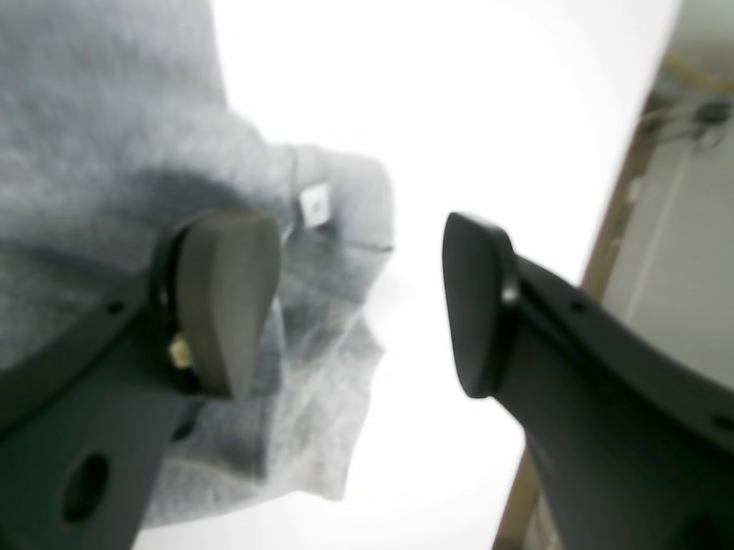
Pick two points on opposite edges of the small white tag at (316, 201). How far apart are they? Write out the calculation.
Actual size: about 1.6 cm
Edge pixels: (313, 185), (321, 225)
Size in the image = sqrt((321 - 313)^2 + (225 - 185)^2) = 41 px
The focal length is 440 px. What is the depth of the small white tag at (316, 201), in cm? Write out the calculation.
Depth = focal length * actual size / size in the image = 440 * 1.6 / 41 = 17.2 cm
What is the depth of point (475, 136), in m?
0.221
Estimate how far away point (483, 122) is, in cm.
22.1
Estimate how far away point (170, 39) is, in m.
0.155
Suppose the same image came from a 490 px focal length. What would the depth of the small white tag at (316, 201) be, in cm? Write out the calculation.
Depth = focal length * actual size / size in the image = 490 * 1.6 / 41 = 19.1 cm
